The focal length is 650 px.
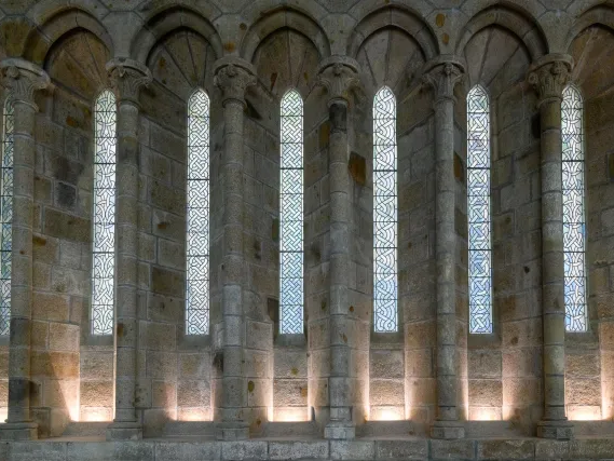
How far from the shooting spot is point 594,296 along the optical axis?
9.65 metres

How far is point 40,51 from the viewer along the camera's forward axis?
31.5ft

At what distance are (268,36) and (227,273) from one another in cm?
366

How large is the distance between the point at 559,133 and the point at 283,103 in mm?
4162

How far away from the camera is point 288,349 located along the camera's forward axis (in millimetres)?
9636

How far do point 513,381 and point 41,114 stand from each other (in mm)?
7988

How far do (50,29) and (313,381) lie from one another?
6444 millimetres

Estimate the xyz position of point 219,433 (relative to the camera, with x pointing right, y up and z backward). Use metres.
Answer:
(-1.19, -2.76, -8.89)

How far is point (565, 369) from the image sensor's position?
9.50m

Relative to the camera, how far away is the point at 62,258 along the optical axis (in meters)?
9.71

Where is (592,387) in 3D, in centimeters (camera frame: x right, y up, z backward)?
(417, -228, -947)

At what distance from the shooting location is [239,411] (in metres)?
8.91

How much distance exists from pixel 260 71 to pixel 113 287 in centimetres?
398

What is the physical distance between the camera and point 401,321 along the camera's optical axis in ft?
31.7

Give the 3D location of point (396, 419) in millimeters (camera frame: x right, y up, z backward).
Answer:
(1303, -2747, -9473)

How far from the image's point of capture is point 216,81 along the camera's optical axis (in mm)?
9505

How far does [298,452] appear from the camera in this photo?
8806 millimetres

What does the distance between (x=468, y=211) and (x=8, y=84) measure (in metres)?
7.04
